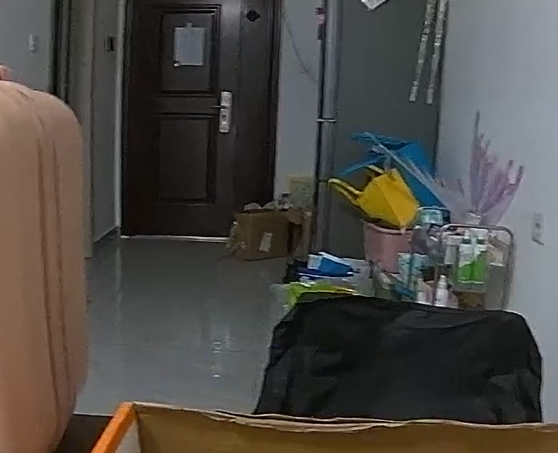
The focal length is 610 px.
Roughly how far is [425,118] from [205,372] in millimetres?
1562

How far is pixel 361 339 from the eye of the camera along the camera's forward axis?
3.619 ft

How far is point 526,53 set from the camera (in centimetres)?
181.1

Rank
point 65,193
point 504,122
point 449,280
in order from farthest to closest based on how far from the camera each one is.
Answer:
point 504,122, point 449,280, point 65,193

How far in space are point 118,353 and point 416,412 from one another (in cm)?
176.1

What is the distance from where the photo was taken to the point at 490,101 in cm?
216.1

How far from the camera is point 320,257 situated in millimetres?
2846

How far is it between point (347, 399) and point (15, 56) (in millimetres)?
2381

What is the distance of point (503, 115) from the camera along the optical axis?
2.017 meters

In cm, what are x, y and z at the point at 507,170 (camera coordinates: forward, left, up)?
(195.4, -76.2, 20.4)

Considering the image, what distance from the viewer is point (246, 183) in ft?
15.492

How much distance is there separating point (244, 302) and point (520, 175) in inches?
71.97

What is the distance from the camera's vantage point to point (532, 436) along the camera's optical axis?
30.4 cm

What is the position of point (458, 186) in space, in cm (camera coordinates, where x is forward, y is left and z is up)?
(247.9, -74.4, 17.8)

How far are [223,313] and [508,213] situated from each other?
1653mm

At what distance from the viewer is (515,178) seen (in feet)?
6.208

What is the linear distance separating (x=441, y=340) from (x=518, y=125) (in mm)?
1108

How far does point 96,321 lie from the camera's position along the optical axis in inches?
114.25

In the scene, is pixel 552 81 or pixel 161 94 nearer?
pixel 552 81

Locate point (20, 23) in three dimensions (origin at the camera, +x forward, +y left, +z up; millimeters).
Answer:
(2666, 1226, 1020)

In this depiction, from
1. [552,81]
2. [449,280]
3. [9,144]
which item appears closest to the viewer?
[9,144]

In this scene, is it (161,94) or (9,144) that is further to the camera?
(161,94)

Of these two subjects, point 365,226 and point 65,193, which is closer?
point 65,193
